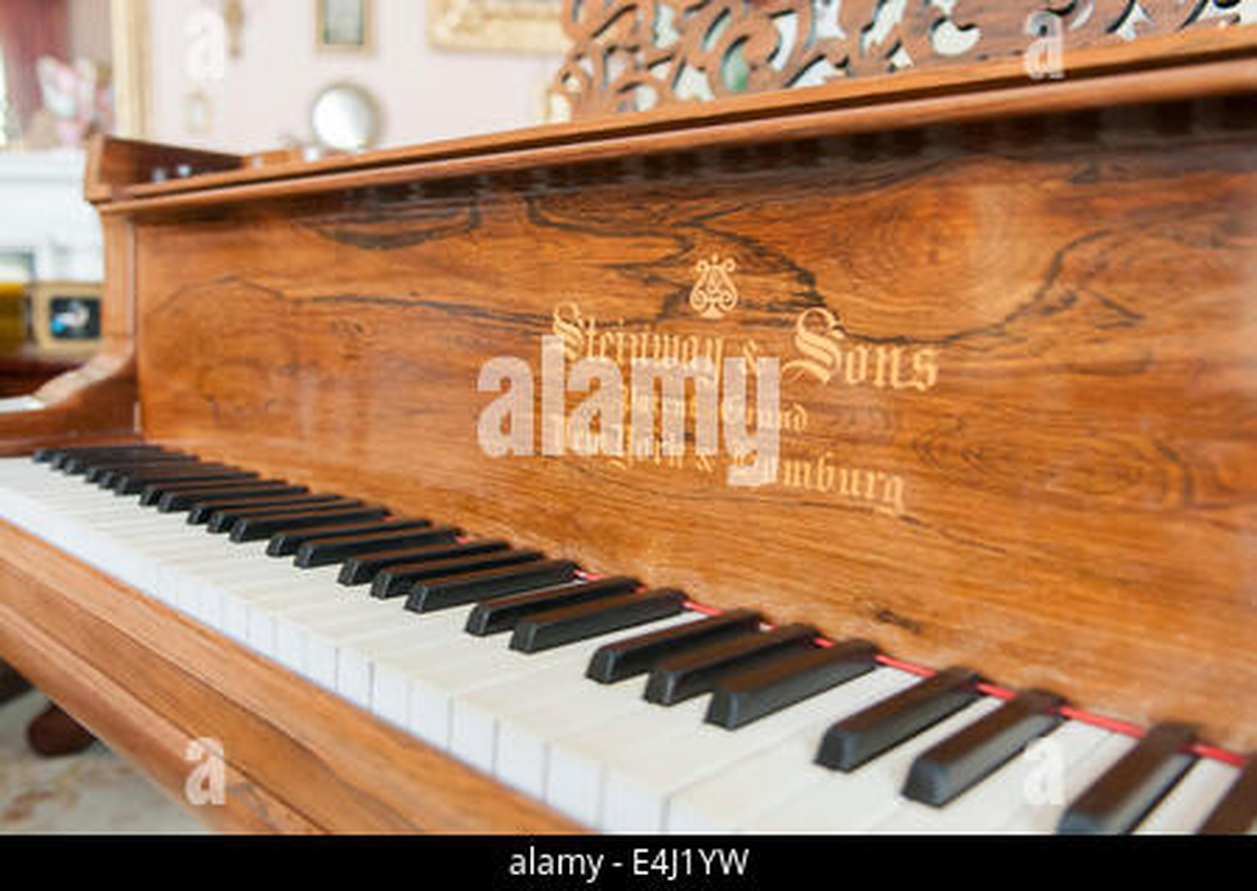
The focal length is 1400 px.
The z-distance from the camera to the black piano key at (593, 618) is 64.6 cm.
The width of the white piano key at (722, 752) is 2.0 cm.
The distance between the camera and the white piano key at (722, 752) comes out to 53.0 cm.
